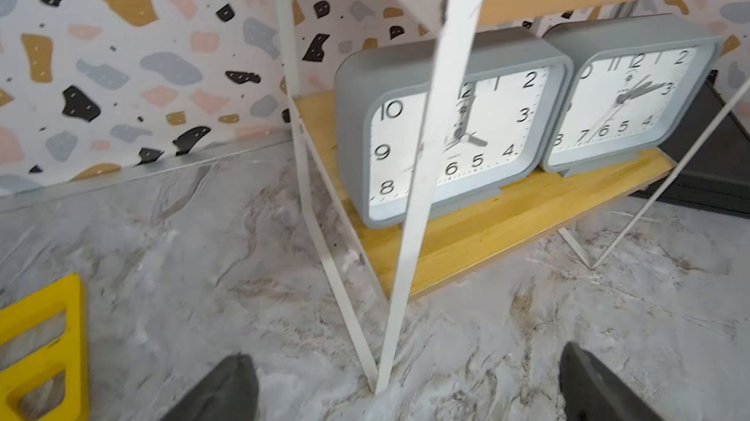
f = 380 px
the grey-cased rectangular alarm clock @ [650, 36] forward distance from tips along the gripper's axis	21.1 centimeters
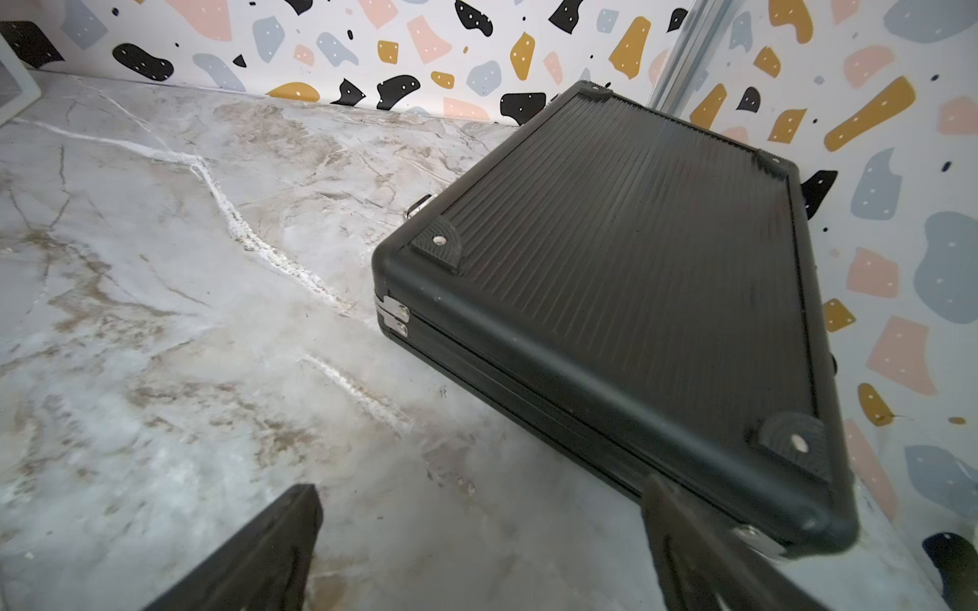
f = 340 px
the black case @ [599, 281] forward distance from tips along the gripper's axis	8.4 centimeters
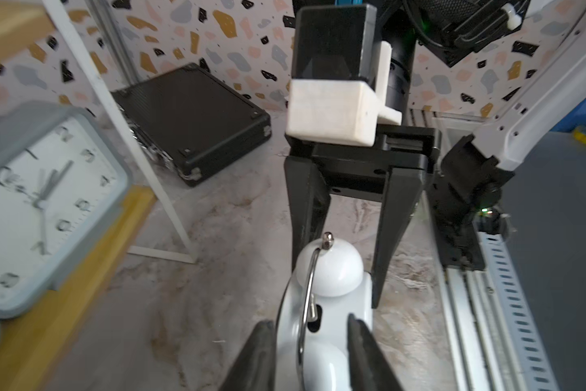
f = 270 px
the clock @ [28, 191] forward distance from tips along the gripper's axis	11.8 centimeters
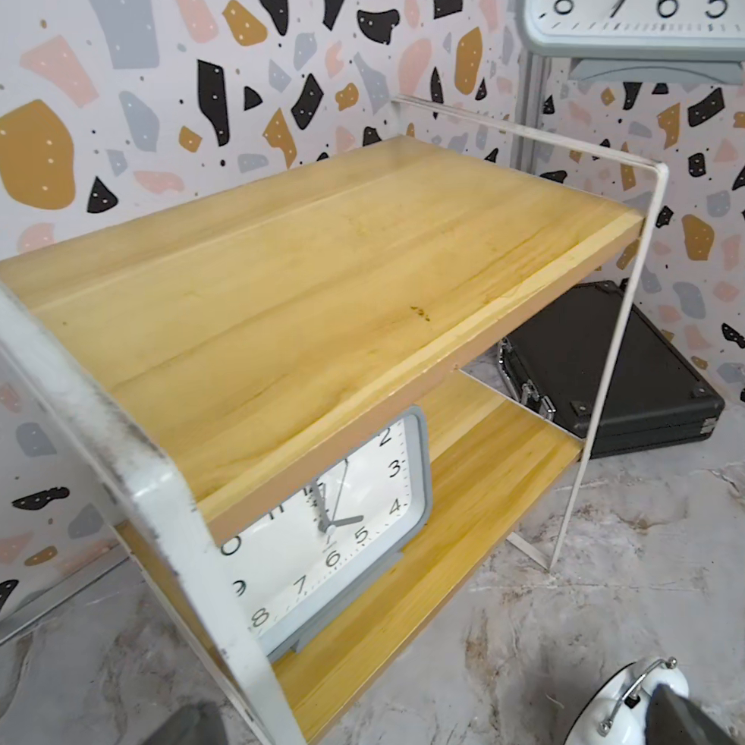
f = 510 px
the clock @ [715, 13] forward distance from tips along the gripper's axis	23.9 centimeters
